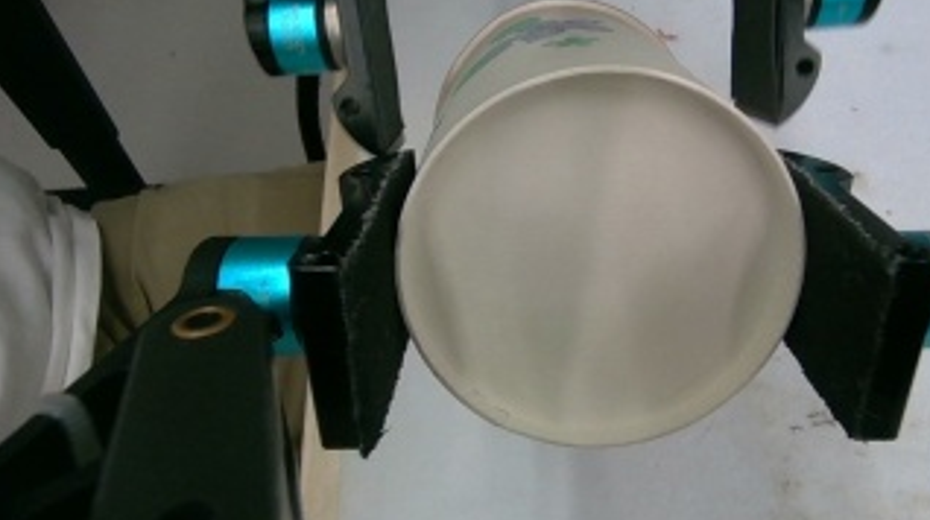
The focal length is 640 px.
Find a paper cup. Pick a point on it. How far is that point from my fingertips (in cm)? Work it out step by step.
Where the fingertips would meet: pixel (587, 270), depth ≈ 11.2 cm
Paper cup: pixel (600, 246), depth ≈ 8.5 cm
Ahead = object depth - fingertip depth = 8.5 - 11.2 = -2.7 cm
Right of the fingertips ≈ 0.0 cm
Down from the fingertips ≈ -0.5 cm
Straight-line distance = √(ahead² + right² + down²) = √((-2.7)² + 0.0² + (-0.5)²) = 2.7 cm
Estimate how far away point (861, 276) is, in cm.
7.7
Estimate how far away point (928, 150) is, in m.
0.275
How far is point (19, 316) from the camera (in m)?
0.278
